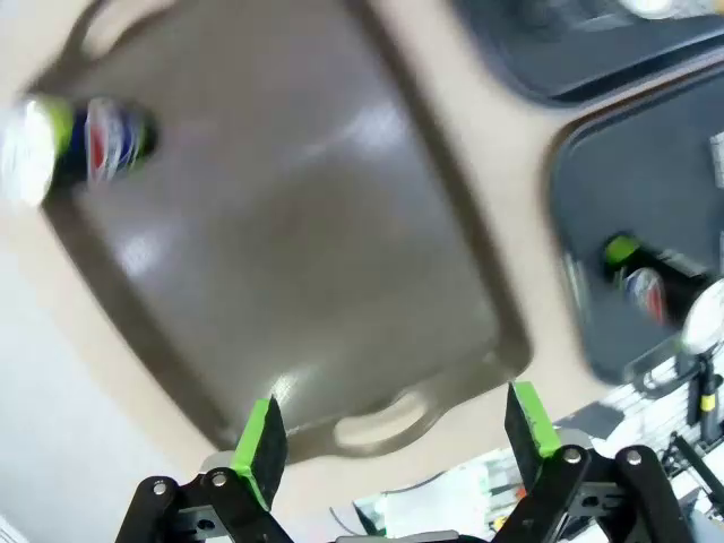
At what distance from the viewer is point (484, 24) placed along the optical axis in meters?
0.233

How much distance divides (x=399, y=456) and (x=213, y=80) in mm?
360

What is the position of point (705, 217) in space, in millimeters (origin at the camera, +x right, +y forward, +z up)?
(331, 293, 57)

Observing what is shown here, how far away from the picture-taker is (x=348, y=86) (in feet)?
0.809

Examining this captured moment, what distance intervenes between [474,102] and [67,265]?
343 millimetres

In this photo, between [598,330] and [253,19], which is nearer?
[253,19]

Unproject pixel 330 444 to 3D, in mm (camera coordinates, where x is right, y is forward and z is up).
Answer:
(-27, 339, -146)

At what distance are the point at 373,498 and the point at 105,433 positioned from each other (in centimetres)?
40.0

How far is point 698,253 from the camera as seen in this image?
0.307 m

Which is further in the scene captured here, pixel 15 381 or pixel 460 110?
pixel 15 381

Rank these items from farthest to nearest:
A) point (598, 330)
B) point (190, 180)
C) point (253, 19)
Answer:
point (598, 330) → point (190, 180) → point (253, 19)

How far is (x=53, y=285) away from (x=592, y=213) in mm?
457

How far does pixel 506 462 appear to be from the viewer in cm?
58.9

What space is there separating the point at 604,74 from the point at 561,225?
0.412 ft

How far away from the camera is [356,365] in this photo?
1.070ft

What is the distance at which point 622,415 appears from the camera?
1.883 ft

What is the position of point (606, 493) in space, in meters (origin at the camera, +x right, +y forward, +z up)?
(0.066, 0.085, -0.058)

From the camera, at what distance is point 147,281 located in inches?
11.40

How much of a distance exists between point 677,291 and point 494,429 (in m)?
0.222

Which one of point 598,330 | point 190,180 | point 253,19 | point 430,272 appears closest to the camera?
point 253,19

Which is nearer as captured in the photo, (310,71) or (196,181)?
(310,71)

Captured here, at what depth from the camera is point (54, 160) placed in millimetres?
142

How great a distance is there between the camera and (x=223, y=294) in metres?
0.297
